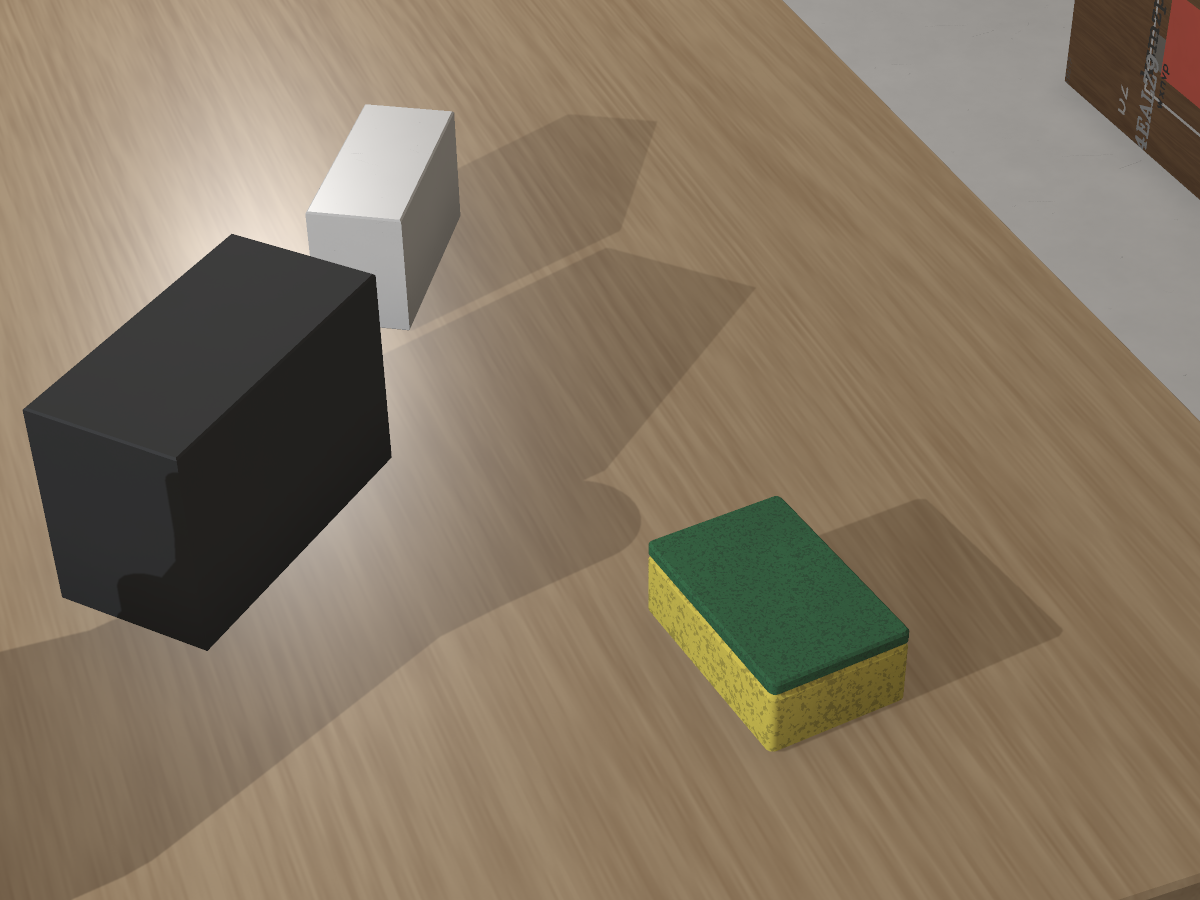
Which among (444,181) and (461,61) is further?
(461,61)

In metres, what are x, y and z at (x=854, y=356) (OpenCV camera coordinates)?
(0.110, -0.040, 0.984)

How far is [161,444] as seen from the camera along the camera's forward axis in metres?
0.79

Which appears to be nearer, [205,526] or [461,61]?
[205,526]

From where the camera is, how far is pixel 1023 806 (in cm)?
77.5

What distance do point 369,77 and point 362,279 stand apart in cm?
34.1

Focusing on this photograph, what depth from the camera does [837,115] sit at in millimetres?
1150

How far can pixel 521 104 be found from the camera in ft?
3.82

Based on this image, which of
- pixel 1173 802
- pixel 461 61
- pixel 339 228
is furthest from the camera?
pixel 461 61

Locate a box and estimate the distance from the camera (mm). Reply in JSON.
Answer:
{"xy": [212, 438], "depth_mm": 803}

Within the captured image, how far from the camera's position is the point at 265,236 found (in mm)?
1067

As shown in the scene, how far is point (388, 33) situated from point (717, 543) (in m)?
0.50

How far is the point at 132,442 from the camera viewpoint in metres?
0.79

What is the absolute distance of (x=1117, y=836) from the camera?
0.76 m

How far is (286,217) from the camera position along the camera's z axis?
1.08m

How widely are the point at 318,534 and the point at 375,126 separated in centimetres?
22.7

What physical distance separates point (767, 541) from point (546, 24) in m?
0.49

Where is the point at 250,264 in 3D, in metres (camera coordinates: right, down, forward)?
(-0.135, -0.072, 0.883)
